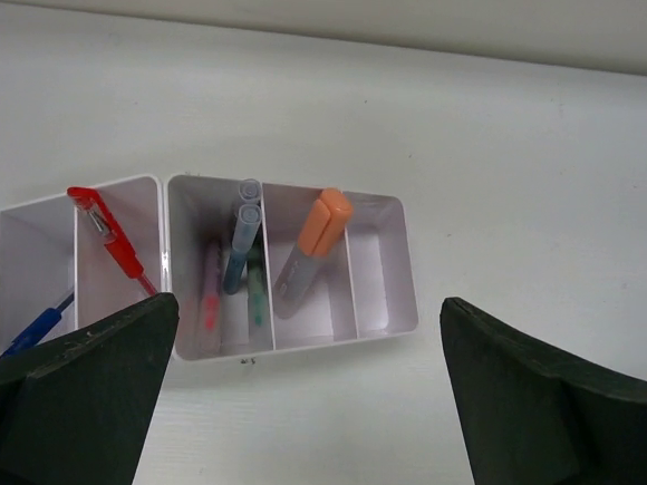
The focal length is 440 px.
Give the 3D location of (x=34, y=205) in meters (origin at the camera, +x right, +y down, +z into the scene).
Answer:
(-0.160, -0.020, 0.239)

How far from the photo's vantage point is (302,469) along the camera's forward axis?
31.8cm

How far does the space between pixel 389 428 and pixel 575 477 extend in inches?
11.13

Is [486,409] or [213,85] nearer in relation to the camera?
[486,409]

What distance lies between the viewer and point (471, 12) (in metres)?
0.365

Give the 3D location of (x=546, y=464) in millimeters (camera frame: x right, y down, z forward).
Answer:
(41, 41, 79)

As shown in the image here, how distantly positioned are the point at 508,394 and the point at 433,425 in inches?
10.63

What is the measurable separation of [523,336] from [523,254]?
0.987 feet

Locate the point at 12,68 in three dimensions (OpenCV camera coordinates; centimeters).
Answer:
(-25.2, -14.1, 35.2)

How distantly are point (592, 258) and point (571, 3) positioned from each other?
0.699 ft

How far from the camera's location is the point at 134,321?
118 mm

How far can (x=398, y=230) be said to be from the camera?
0.307 meters

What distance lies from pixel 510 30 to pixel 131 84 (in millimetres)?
329

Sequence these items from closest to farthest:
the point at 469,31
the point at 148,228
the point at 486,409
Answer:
1. the point at 486,409
2. the point at 148,228
3. the point at 469,31

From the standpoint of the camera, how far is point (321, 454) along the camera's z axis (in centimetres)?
32.2

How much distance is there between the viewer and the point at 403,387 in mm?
340

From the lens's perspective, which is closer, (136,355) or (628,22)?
(136,355)

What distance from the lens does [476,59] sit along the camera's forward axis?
41.3cm

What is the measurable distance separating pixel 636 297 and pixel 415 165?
0.230m

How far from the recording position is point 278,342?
1.089 feet

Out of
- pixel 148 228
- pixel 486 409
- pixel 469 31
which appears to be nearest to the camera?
pixel 486 409

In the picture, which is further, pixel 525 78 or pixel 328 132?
pixel 525 78

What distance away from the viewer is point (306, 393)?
0.330 metres
